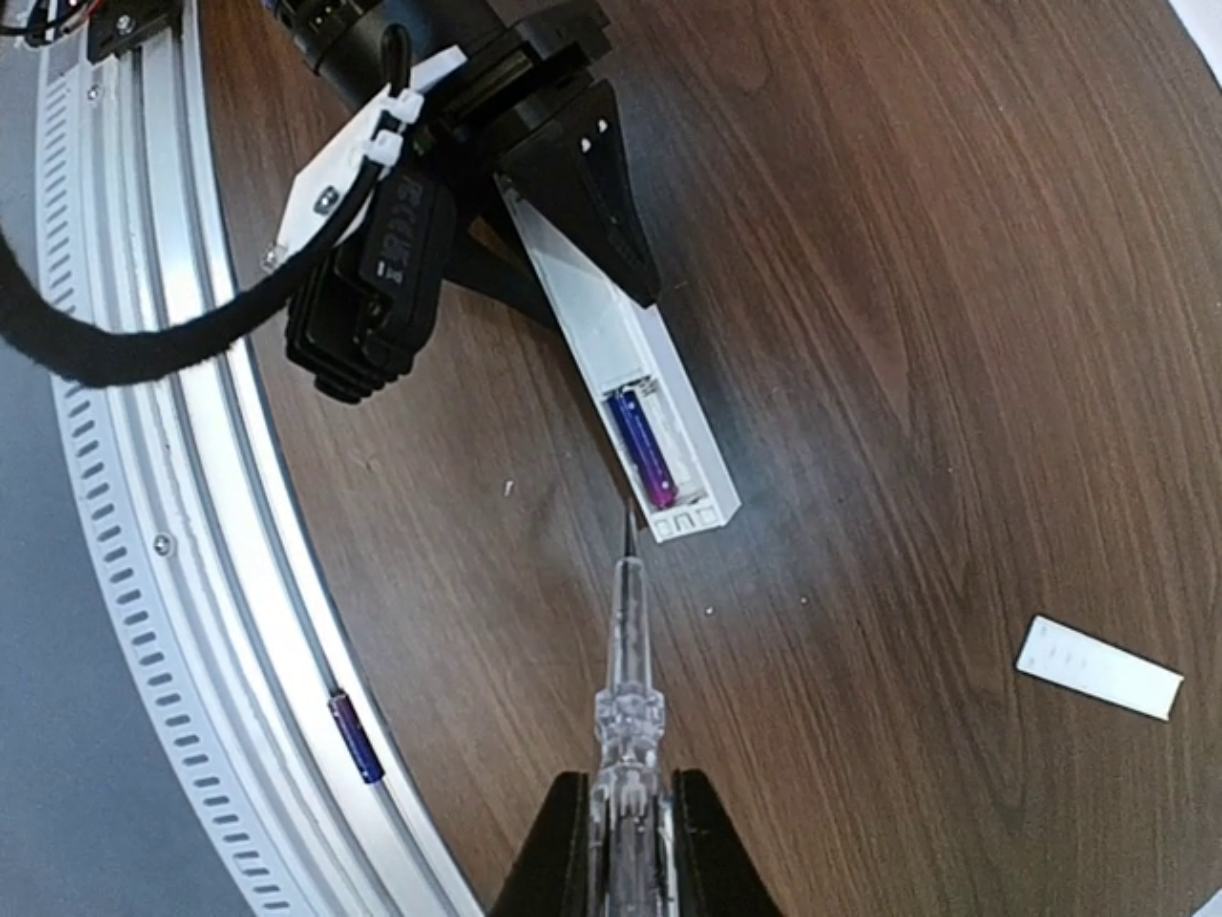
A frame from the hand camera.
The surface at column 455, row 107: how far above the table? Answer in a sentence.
It's 11.1 cm up.
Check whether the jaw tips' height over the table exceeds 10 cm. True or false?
true
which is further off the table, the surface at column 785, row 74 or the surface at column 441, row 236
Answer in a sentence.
The surface at column 441, row 236 is higher.
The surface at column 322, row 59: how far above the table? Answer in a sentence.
Its height is 11.1 cm.
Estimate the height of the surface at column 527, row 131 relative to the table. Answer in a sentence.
It's 11.1 cm up.
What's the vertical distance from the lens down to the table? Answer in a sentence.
The camera is at 27.0 cm.
